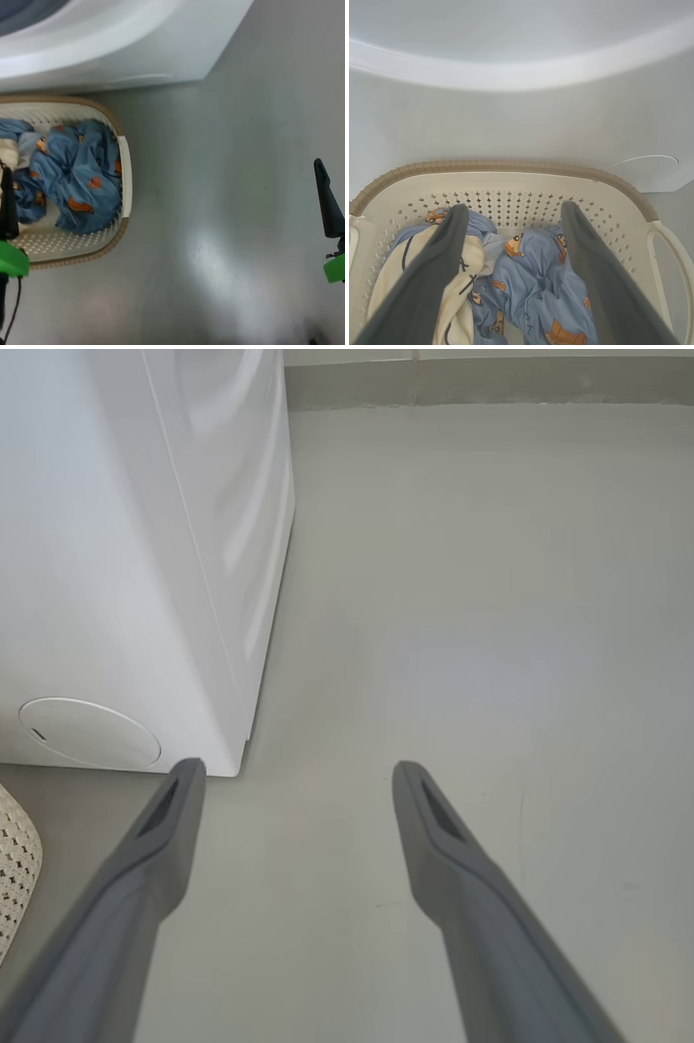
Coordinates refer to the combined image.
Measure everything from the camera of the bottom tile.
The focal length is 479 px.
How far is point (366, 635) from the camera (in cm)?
49.0
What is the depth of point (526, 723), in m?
0.41
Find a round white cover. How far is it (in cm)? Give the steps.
Position in the image: (90, 734)
Edges: (18, 718), (161, 752)
Size in pixels = √((161 - 18)² + (752 - 718)²) = 147 px
Real size ≈ 10.4 cm
Depth = focal length · real size / size in pixels = 479 · 10.4 / 147 = 33.9 cm
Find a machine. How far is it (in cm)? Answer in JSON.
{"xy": [4, 543], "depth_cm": 21.1}
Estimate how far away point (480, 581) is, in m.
0.52
